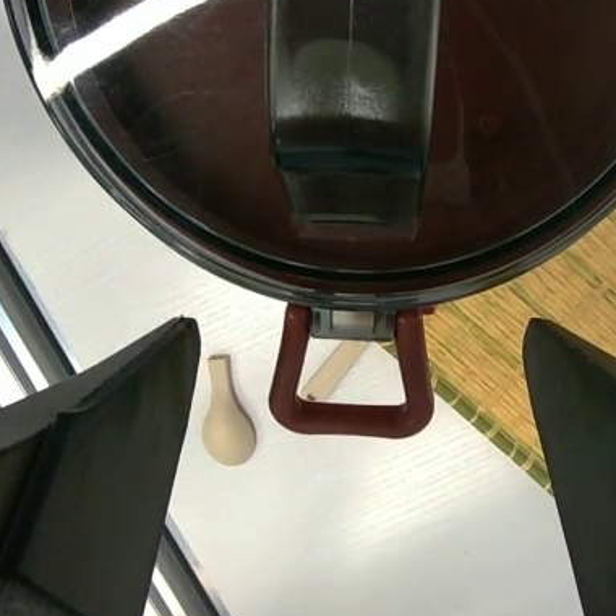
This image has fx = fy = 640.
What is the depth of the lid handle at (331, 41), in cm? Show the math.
Physical size ≈ 2.2 cm
Endpoints: (270, 40), (435, 43)
Size in pixels = √((435 - 270)² + (43 - 40)²) = 165 px
Distance = focal length · physical size / size in pixels = 640 · 2.2 / 165 = 8.5 cm
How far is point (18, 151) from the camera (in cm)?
38.8
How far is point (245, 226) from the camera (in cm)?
13.3
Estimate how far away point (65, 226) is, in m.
0.395
